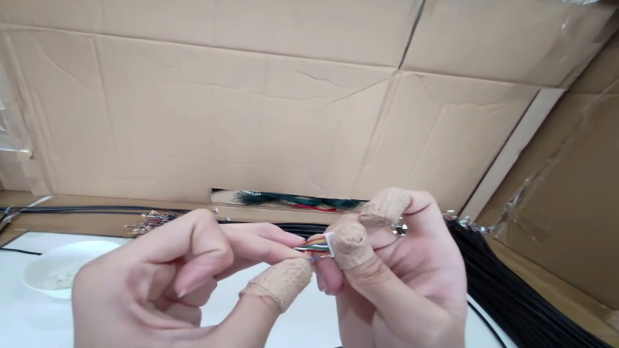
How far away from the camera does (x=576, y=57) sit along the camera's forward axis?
2.037 feet

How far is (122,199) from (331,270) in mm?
671

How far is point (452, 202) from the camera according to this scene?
2.516 feet

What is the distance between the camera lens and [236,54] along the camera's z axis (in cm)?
49.9

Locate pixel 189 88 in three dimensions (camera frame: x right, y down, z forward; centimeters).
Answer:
(-24.0, -22.6, 51.5)

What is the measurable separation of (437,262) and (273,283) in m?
0.075

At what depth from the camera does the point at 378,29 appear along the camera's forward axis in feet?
1.701

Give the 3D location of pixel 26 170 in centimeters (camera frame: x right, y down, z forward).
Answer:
(-62.8, -1.0, 51.3)

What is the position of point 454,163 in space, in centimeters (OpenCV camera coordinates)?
(34.2, -3.2, 70.1)

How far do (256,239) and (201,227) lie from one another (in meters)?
0.029

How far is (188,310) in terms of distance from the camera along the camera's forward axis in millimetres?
105

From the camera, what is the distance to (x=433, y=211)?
14.0cm

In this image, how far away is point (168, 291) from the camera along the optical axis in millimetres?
101

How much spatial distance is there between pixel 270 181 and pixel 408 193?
521 millimetres

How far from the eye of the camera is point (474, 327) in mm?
411

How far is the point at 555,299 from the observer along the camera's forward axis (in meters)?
0.522

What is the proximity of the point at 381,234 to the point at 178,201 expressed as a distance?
0.616 meters

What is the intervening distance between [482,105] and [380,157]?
24.8 cm
